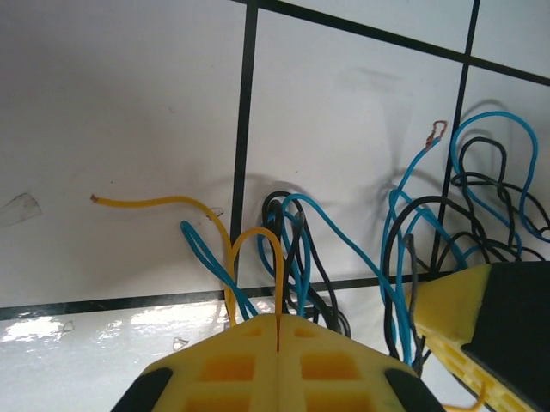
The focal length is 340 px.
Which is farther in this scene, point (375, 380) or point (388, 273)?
point (388, 273)

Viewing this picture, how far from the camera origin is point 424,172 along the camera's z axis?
0.15 m

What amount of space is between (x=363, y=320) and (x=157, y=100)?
0.12 m

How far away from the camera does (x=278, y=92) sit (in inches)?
4.60

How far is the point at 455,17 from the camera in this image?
14.1cm

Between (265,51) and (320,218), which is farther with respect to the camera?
(320,218)

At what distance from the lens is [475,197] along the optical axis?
164 millimetres

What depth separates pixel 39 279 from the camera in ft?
0.32

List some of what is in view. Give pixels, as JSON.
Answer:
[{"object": "yellow wire", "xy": [155, 202]}]

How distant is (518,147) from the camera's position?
171 millimetres

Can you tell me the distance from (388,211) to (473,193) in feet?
0.17

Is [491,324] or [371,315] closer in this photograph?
[491,324]

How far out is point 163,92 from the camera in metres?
0.10

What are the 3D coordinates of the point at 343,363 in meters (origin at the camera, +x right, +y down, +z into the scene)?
(0.015, 0.033, 0.071)

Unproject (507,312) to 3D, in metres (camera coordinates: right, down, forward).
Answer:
(0.081, 0.036, 0.116)

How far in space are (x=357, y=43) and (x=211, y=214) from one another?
0.08m

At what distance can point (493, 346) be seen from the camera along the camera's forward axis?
0.370ft

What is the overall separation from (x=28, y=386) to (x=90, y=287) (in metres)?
0.04
